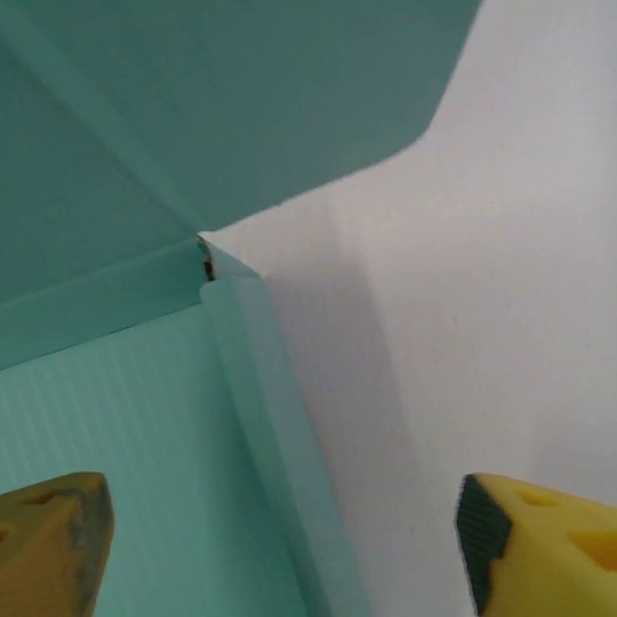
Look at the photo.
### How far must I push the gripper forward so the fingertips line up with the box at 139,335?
About 4.8 centimetres

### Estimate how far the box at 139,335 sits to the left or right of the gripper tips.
Left by 3.8 centimetres

